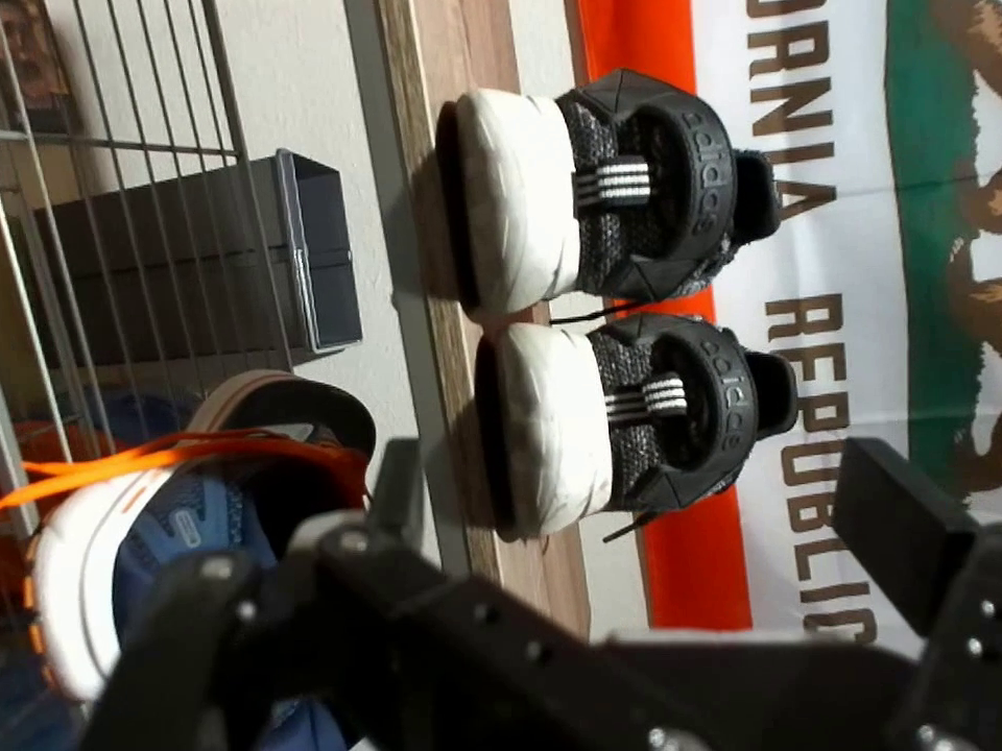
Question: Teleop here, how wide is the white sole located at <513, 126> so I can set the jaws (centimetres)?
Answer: 3.6 cm.

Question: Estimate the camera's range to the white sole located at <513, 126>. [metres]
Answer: 0.257 m.

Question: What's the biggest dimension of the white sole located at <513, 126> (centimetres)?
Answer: 7.4 cm.

